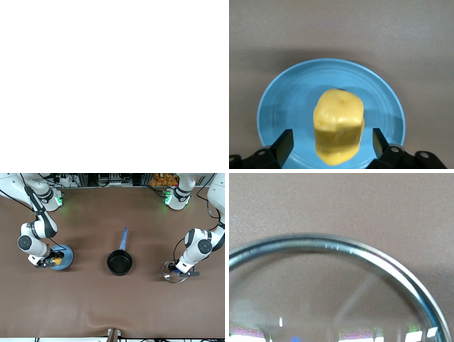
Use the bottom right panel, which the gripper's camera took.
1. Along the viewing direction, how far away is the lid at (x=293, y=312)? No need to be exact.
In this image, the depth of the lid at (x=293, y=312) is roughly 19 centimetres.
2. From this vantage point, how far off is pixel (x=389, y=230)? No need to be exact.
Pixel (x=389, y=230) lies at roughly 19 centimetres from the camera.
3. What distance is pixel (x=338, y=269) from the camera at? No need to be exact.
In camera coordinates, pixel (x=338, y=269) has a depth of 19 centimetres.
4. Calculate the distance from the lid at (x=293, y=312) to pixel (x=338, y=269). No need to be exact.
From the lid at (x=293, y=312) to pixel (x=338, y=269) it is 4 centimetres.
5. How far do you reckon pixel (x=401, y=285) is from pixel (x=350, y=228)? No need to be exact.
In the real scene, pixel (x=401, y=285) and pixel (x=350, y=228) are separated by 5 centimetres, point to point.
